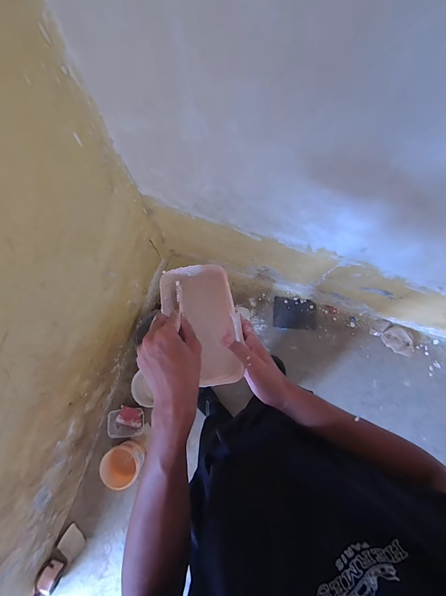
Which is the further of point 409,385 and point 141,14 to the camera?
point 409,385

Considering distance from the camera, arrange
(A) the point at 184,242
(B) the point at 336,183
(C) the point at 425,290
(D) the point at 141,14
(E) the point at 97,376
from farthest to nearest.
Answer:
1. (A) the point at 184,242
2. (E) the point at 97,376
3. (C) the point at 425,290
4. (B) the point at 336,183
5. (D) the point at 141,14

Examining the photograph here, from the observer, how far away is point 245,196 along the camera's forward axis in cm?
85.6

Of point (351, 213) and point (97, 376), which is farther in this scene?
point (97, 376)

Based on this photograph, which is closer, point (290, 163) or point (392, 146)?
point (392, 146)

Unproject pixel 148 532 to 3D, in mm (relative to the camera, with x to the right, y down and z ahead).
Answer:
(-86, 272, 333)

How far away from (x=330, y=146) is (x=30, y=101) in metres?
0.586

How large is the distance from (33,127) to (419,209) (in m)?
0.832

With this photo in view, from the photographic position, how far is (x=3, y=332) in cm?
61.9

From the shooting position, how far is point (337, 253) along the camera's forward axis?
987 mm

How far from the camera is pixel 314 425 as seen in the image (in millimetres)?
420

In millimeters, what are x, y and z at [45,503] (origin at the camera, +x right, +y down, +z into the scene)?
(-674, 778, 1092)

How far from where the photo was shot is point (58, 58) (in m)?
0.543

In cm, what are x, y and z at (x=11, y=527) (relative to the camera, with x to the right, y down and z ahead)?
(-66.3, 71.6, 89.8)

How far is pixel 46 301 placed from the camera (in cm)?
72.0

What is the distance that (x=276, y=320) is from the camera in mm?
1551

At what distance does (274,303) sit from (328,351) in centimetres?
37.7

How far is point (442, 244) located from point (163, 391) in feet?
2.805

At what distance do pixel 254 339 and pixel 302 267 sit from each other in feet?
2.934

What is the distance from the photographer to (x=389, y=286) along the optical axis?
3.638 ft

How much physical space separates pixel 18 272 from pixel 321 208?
74.5cm

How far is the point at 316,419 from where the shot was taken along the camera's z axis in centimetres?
41.8

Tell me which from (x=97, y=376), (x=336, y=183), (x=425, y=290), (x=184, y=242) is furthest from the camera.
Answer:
(x=184, y=242)
